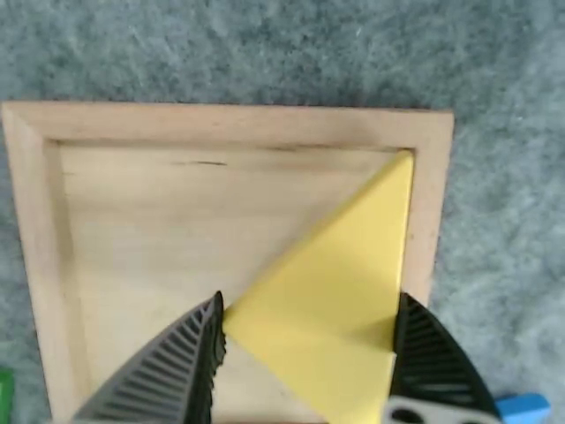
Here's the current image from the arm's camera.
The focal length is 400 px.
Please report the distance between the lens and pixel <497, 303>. 13.6 cm
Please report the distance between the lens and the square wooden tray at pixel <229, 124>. 10.1 cm
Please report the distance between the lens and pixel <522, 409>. 15.1 cm
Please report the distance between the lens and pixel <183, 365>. 8.3 cm
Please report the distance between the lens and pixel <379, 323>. 9.8 cm
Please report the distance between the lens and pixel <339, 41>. 10.2 cm
